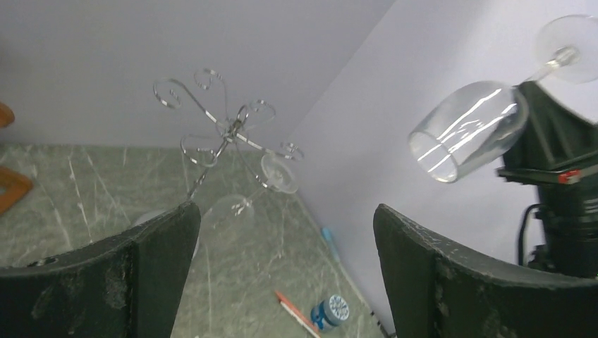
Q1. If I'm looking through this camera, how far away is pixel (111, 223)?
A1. 59.3 cm

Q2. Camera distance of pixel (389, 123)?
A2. 86.3 cm

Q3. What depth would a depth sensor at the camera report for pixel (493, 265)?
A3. 7.5 cm

